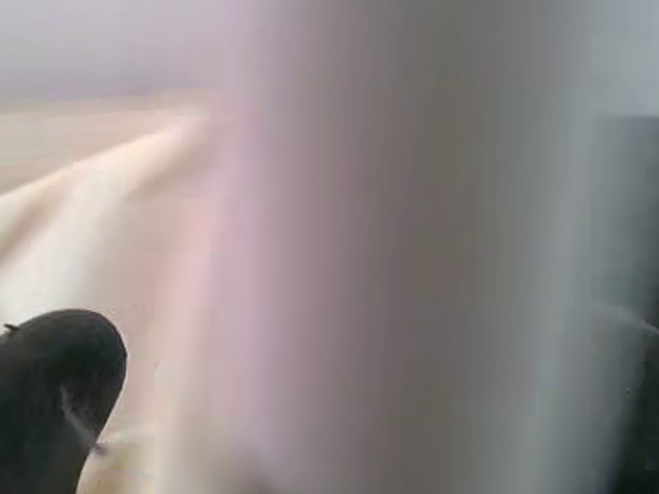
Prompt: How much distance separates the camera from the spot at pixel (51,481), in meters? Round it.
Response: 0.07 m

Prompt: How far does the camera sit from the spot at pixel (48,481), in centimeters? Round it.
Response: 7 cm

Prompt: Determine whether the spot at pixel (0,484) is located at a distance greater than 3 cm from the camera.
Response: yep

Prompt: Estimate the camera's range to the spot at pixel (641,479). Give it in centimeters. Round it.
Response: 7 cm

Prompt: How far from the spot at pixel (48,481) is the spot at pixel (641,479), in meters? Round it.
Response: 0.06 m

